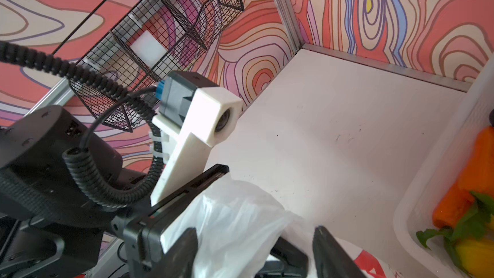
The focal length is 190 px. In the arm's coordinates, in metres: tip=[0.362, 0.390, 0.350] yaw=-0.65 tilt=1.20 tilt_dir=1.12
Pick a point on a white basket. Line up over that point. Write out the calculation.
White basket: at (436, 175)
Spot straight below the gripper: (282, 249)
Error right in the picture ~ 0.162 m
Error up in the picture ~ 0.096 m
Picture right, in the arm's axes = (cos(yaw), sin(yaw)) = (cos(-0.65), sin(-0.65)) = (0.796, -0.605)
Picture up, in the arm's axes = (-sin(yaw), cos(yaw)) = (0.605, 0.796)
Move = error right * picture right + error up * picture up = 0.162 * (0.796, -0.605) + 0.096 * (0.605, 0.796) = (0.187, -0.022) m
Target = tip + move = (0.362, 0.390) + (0.187, -0.022) = (0.549, 0.368) m
Length of the move = sqrt(0.187**2 + (-0.022)**2) = 0.188 m
Lined up before the move (within 0.02 m)? 0.188 >= 0.02, so no
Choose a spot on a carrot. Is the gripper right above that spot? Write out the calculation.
Carrot: at (453, 206)
Spot straight below the gripper: (282, 249)
Error right in the picture ~ 0.176 m
Error up in the picture ~ 0.067 m
Picture right, in the arm's axes = (cos(yaw), sin(yaw)) = (cos(-0.65), sin(-0.65)) = (0.796, -0.605)
Picture up, in the arm's axes = (-sin(yaw), cos(yaw)) = (0.605, 0.796)
Move = error right * picture right + error up * picture up = 0.176 * (0.796, -0.605) + 0.067 * (0.605, 0.796) = (0.181, -0.053) m
Target = tip + move = (0.362, 0.390) + (0.181, -0.053) = (0.543, 0.337) m
Length of the move = sqrt(0.181**2 + (-0.053)**2) = 0.189 m
Lined up (within 0.02 m)? 0.189 >= 0.02, so no
